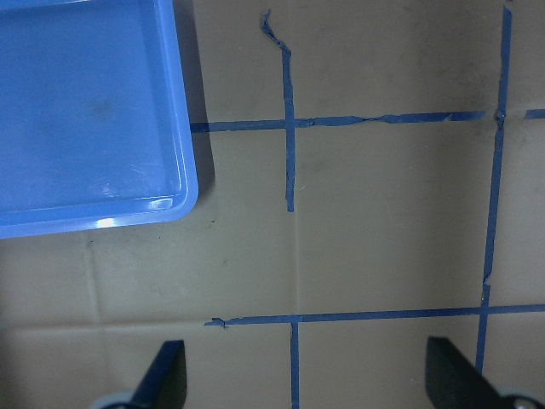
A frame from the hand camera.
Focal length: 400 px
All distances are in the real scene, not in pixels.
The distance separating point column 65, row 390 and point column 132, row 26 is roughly 46.3 centimeters.
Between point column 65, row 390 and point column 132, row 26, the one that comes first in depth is point column 132, row 26.
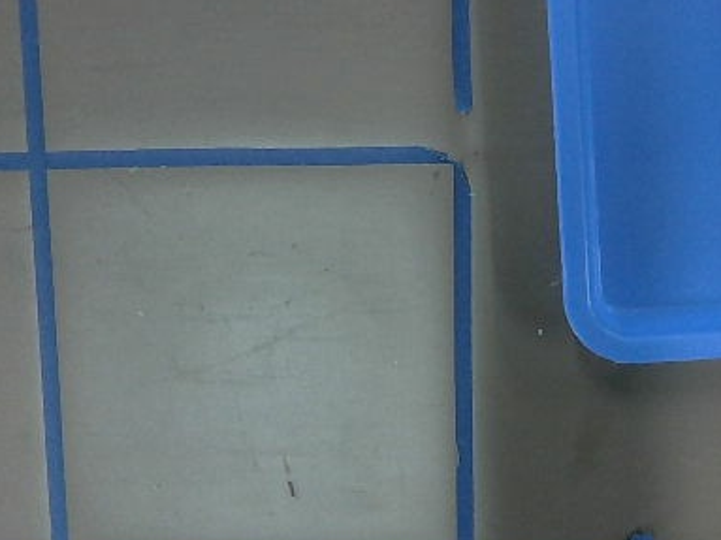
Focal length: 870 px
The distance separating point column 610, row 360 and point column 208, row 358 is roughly 23.4 centimeters.
